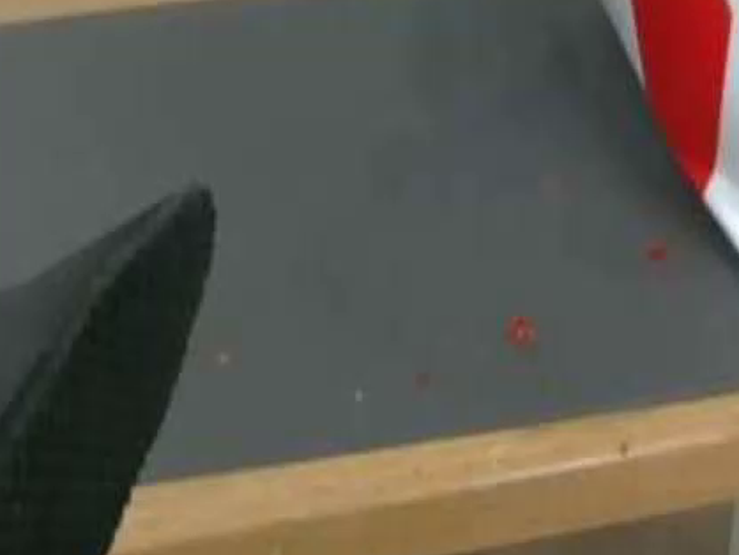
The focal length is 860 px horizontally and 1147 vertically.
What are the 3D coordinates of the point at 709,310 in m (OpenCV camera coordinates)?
(0.130, 0.010, 0.312)

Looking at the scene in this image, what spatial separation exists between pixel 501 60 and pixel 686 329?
0.756ft

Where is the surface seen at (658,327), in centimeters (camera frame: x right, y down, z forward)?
(10.9, 1.4, 31.0)

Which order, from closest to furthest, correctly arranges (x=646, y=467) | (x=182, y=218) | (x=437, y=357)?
(x=182, y=218) → (x=646, y=467) → (x=437, y=357)

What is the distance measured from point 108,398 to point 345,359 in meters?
0.230

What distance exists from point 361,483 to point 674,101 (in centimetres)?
16.7

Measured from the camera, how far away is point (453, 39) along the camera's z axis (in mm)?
536

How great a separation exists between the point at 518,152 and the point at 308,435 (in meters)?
0.173

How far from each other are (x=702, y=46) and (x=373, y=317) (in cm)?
14.9

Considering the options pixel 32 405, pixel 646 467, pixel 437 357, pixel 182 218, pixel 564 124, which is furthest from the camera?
pixel 564 124

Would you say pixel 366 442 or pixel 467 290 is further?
pixel 467 290

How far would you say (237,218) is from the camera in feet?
1.341

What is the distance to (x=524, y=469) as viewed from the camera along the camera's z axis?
277 mm

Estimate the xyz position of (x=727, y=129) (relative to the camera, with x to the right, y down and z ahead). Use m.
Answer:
(0.136, -0.042, 0.307)

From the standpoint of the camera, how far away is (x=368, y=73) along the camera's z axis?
514mm

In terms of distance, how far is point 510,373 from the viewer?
307 mm

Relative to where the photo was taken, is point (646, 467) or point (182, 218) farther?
point (646, 467)

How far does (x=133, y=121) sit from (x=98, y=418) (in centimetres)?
42.2

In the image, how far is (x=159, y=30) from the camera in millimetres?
603

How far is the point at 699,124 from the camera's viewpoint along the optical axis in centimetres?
32.0

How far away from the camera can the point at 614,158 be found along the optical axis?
40.2 centimetres

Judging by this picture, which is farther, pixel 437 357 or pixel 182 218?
pixel 437 357

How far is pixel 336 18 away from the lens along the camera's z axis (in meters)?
0.584
